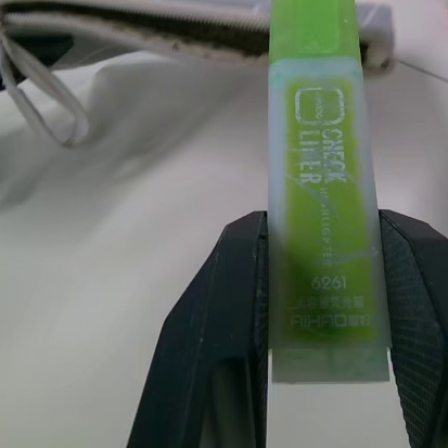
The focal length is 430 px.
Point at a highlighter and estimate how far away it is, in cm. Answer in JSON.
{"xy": [320, 177], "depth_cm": 9.1}
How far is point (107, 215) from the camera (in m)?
0.220
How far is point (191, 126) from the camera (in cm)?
25.8
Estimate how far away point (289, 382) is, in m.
0.081
